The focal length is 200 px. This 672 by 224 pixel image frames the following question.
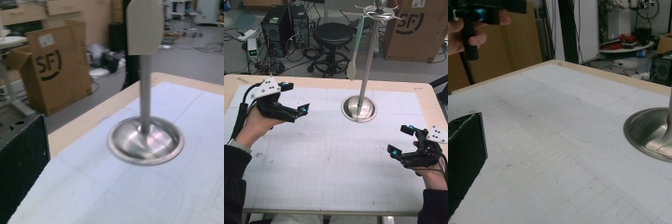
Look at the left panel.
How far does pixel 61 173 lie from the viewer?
343 mm

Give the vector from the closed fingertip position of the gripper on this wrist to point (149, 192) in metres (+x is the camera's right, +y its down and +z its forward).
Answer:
(0.039, 0.111, 0.181)

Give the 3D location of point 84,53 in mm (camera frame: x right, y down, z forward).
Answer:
(-245, -525, 1841)

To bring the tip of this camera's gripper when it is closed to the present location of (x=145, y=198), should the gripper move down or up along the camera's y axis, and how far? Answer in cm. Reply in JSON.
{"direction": "down", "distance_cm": 11.6}

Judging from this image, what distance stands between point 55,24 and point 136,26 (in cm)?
276.5

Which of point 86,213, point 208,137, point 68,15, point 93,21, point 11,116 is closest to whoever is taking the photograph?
point 86,213

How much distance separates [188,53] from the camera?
9.803 feet

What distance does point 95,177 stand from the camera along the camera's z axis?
328mm

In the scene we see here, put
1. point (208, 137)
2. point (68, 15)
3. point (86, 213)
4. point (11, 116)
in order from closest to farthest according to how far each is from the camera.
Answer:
point (86, 213), point (208, 137), point (11, 116), point (68, 15)

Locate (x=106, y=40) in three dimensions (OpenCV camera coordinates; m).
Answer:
(-0.098, -1.210, 3.445)

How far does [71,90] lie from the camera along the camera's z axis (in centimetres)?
185.7

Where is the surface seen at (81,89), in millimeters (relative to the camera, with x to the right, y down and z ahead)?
(-284, -217, 1945)

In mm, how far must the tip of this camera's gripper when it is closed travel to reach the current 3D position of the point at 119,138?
290

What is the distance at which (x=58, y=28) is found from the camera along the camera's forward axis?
5.146 ft

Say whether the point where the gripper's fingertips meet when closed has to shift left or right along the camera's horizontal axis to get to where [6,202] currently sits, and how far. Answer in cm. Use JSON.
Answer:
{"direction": "left", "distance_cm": 5.0}

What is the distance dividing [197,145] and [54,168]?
0.26 m

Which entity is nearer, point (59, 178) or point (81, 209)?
point (81, 209)

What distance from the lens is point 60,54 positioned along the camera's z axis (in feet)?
5.43

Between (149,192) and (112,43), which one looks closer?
(149,192)

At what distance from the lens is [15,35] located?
143.7 centimetres

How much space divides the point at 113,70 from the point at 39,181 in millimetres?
2268

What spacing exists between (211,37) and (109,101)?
3982 mm

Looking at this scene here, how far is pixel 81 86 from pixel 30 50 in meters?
0.57

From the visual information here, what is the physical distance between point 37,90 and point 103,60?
3.698 ft

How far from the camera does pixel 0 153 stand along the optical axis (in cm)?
6.3

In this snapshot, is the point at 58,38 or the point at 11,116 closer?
the point at 58,38

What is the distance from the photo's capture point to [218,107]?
1.556 feet
